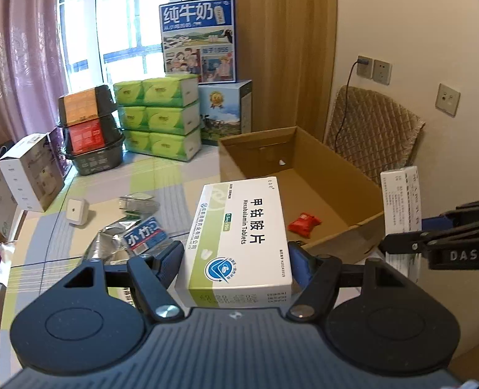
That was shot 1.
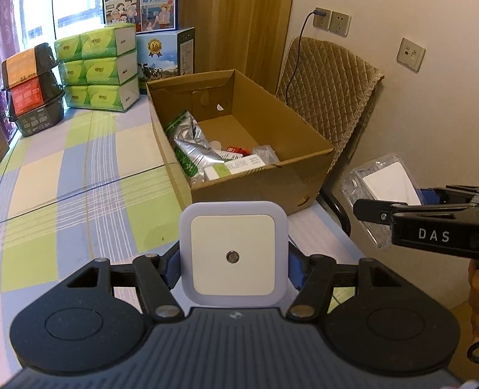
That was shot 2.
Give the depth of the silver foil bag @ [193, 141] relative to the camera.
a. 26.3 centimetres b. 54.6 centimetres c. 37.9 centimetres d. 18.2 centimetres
c.
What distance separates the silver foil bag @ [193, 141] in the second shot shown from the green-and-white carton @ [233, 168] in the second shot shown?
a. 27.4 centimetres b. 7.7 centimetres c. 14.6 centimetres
c.
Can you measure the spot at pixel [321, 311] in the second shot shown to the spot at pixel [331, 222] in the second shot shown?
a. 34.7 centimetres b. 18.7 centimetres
a.
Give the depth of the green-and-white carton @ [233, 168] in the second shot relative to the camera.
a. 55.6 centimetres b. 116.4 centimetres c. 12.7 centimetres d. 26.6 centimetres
d.
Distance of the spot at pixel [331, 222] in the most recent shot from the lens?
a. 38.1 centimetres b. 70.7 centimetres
a.
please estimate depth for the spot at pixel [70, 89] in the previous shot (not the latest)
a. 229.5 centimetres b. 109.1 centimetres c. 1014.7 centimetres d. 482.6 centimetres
b.
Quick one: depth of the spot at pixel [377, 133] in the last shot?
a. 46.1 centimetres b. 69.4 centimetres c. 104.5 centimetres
b.
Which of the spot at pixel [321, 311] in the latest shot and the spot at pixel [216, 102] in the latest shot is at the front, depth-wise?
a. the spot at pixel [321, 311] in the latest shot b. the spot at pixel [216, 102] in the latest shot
a.
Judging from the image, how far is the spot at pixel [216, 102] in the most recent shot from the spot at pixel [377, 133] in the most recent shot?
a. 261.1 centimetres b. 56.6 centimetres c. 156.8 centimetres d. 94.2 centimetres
b.
